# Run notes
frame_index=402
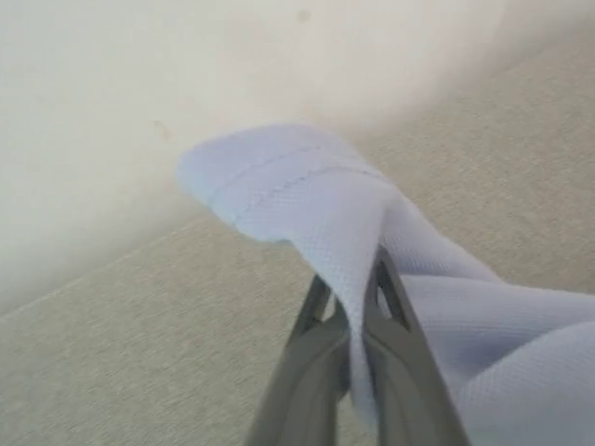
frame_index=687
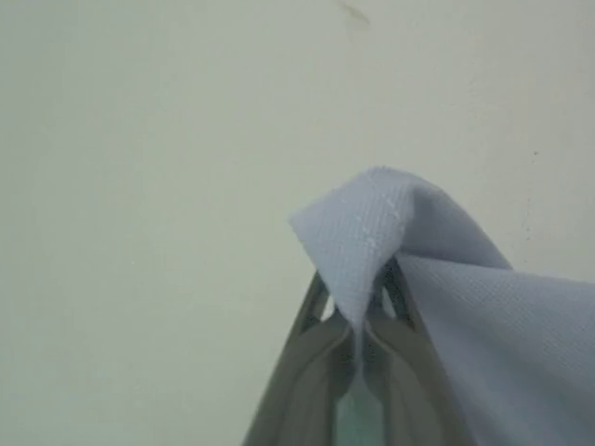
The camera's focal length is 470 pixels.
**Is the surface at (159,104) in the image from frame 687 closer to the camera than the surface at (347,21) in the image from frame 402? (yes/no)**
yes

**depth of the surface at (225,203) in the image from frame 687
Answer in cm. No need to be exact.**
25 cm

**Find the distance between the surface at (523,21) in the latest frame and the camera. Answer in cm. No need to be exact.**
20 cm

